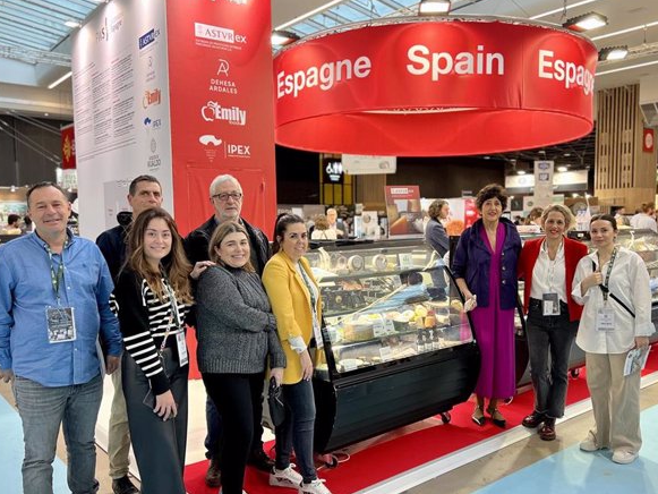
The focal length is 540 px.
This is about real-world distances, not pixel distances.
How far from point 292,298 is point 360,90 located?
174 cm

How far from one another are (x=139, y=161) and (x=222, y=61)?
120 cm

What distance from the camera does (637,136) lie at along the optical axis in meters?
13.9

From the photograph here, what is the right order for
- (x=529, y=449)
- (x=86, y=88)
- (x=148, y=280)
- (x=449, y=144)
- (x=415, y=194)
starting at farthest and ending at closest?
(x=415, y=194)
(x=86, y=88)
(x=449, y=144)
(x=529, y=449)
(x=148, y=280)

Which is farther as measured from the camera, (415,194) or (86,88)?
(415,194)

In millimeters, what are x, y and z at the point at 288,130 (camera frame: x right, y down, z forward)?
(-358, -1014, 4756)

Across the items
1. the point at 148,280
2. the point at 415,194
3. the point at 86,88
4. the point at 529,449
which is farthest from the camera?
the point at 415,194

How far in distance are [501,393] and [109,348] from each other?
245cm

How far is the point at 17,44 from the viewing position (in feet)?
39.0

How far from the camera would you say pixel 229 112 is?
496 cm

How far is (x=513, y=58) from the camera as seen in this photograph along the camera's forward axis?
141 inches

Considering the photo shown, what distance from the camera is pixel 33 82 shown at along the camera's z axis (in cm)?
1364

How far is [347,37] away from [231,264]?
81.2 inches

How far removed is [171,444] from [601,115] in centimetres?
1563

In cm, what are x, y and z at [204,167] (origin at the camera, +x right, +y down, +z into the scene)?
(-111, -71, 480)

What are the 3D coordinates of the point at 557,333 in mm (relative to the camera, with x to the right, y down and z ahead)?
(1443, 548, 3407)

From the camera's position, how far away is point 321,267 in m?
3.25

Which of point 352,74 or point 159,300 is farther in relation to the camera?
point 352,74

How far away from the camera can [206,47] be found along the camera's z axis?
4830 millimetres

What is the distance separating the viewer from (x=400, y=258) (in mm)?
3539

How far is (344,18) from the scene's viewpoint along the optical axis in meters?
10.1

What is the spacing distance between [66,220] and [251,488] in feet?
5.38
